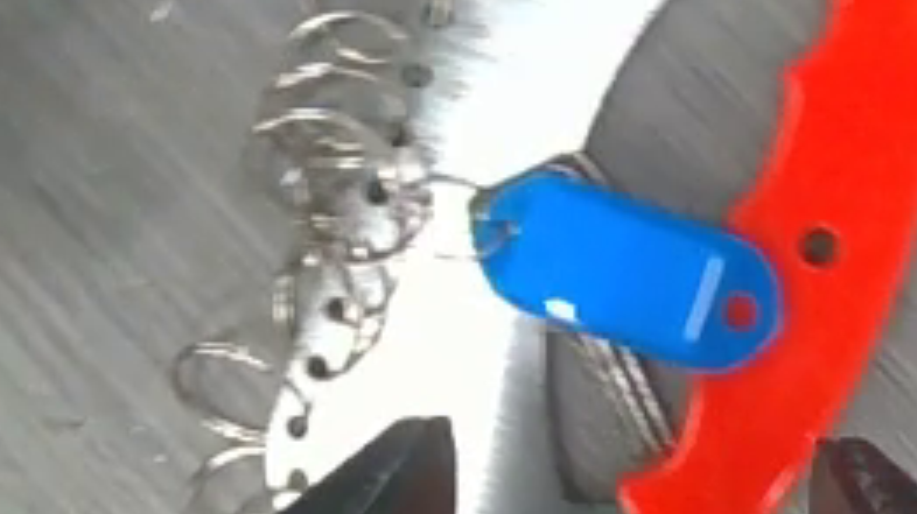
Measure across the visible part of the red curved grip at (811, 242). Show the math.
Real span ≈ 2.9 cm
Endpoints: (734, 216), (902, 274)
Apparent span = √((902 - 734)² + (274 - 216)²) = 178 px
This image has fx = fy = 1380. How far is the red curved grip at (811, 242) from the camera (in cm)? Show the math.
Distance = focal length × real span / apparent span = 1380 × 2.9 / 178 = 22.5 cm
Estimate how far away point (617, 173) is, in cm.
22.4
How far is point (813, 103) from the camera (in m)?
0.220
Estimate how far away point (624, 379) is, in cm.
22.5
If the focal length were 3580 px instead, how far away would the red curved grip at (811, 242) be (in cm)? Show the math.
Distance = focal length × real span / apparent span = 3580 × 2.9 / 178 = 58.3 cm
